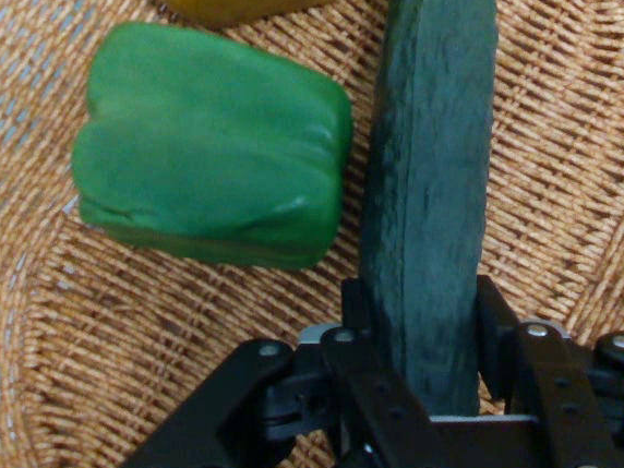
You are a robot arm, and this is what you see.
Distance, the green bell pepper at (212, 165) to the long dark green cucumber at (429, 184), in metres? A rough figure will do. 0.06 m.
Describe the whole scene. A green bell pepper lies on a brown woven surface beside a long dark green vegetable that looks like a cucumber. Black gripper fingers reach in from the bottom on either side of the long vegetable. Part of a yellowish object shows at the top edge.
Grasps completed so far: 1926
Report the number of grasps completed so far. So far, 1926 grasps have been completed.
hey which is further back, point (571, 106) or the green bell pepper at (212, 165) Point (571, 106).
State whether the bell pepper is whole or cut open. The bell pepper looks whole.
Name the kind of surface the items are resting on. A brown woven wicker surface.
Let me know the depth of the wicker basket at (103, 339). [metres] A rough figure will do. 0.24 m.
